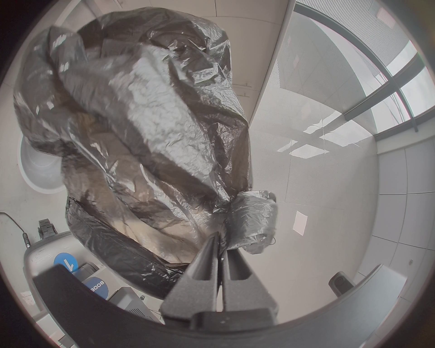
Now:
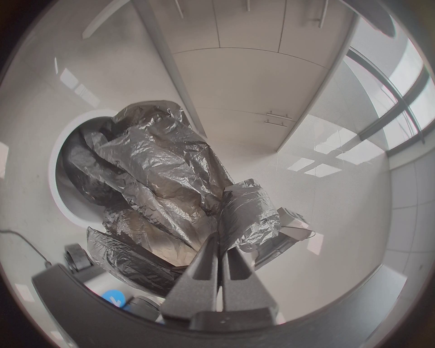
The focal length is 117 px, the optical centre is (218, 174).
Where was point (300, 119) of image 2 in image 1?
[263, 88]
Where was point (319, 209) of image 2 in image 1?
[294, 188]
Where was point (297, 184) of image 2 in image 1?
[269, 161]
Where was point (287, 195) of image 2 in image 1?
[258, 172]
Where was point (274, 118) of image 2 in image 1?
[235, 89]
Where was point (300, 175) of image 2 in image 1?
[273, 152]
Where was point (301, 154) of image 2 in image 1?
[275, 130]
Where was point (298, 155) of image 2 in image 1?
[272, 131]
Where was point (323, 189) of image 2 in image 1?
[300, 167]
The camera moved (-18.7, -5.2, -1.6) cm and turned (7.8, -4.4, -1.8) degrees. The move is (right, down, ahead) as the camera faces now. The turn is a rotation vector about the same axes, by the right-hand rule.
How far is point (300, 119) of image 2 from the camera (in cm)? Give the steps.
In image 1: (263, 88)
Lens distortion: too large to triangulate
Estimated depth ≈ 54.9 cm
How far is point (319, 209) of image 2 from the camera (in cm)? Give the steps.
In image 1: (294, 188)
Lens distortion: too large to triangulate
Estimated depth ≈ 78.5 cm
